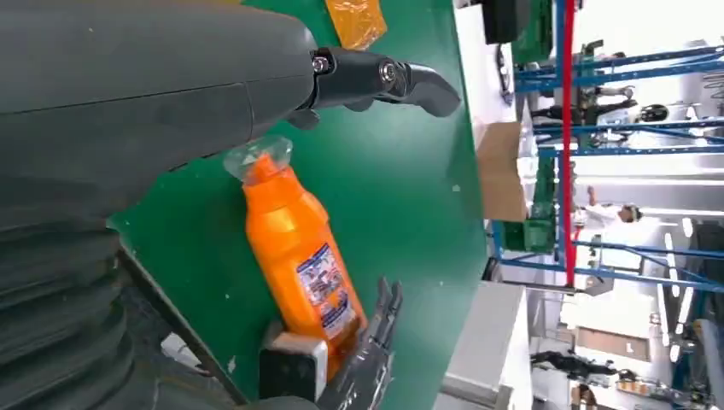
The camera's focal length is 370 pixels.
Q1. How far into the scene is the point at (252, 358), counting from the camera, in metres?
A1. 0.344 m.

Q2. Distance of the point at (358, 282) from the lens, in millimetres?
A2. 486 mm.

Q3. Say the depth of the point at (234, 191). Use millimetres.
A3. 318 mm.

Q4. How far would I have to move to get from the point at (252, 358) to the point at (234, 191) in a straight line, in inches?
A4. 6.1 in.

